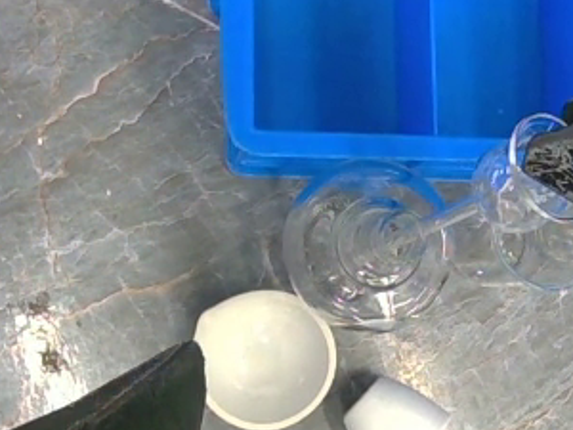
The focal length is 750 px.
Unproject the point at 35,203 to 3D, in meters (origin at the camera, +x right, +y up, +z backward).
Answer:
(-0.112, 0.004, -0.361)

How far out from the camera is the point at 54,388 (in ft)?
1.159

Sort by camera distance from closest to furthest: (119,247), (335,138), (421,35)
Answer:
(335,138), (421,35), (119,247)

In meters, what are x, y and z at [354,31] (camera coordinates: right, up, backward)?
(0.035, 0.093, -0.385)

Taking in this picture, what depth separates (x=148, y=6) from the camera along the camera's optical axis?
377mm

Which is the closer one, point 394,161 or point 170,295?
point 394,161

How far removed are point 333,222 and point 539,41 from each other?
172 millimetres

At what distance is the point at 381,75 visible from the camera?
0.384 meters

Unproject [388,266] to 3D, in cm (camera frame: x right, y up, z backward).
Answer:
(4.4, -2.2, -31.8)

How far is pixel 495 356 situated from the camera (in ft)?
1.260

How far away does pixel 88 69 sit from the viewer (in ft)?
1.215

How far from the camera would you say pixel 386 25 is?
1.269ft

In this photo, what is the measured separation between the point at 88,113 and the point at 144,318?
98 mm

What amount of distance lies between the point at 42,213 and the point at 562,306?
266mm

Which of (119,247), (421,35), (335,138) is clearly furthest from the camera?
(119,247)

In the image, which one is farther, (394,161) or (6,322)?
(6,322)

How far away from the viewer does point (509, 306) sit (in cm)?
38.8

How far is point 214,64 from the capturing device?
378mm

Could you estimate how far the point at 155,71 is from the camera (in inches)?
14.74

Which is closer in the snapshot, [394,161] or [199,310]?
[394,161]

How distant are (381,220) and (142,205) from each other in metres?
0.118

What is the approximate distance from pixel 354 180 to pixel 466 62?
0.119 metres

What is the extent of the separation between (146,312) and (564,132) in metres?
0.223
